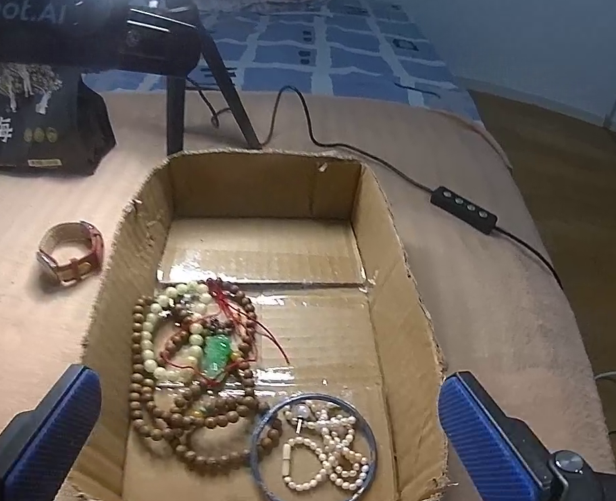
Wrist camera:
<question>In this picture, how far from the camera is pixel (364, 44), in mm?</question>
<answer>846</answer>
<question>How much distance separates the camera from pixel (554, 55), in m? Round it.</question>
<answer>1.43</answer>
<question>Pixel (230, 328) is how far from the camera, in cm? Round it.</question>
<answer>27</answer>
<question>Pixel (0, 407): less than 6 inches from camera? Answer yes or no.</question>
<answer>No.</answer>
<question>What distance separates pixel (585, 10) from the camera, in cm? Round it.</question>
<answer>125</answer>
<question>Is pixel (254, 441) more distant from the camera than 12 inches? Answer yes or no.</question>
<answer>No.</answer>
